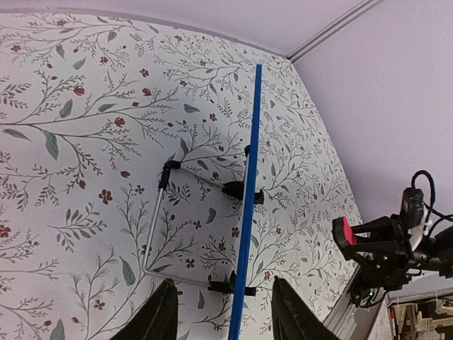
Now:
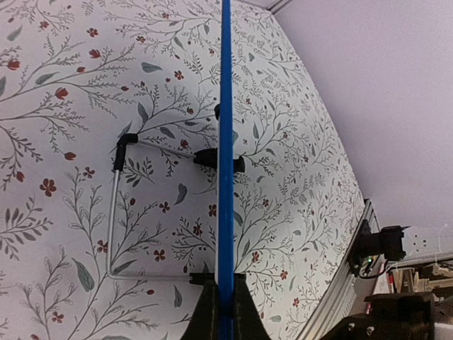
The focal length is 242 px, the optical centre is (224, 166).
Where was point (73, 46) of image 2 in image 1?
[129, 83]
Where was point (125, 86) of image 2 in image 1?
[171, 122]
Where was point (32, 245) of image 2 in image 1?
[87, 241]
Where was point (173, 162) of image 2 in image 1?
[206, 189]
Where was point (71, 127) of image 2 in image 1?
[127, 151]
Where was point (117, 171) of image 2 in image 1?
[161, 189]
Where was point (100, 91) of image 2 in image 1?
[150, 124]
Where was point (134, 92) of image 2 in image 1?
[177, 128]
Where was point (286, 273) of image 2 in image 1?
hidden
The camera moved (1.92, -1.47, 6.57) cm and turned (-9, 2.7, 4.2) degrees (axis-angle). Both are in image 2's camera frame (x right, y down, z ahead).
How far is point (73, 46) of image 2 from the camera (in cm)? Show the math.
Same point in image 1: (129, 83)
Lens distortion: too large to triangulate
Estimated depth ≈ 23.6 cm
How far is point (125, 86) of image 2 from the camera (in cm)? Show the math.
Same point in image 1: (171, 122)
Lens distortion: too large to triangulate
Estimated depth ≈ 27.3 cm
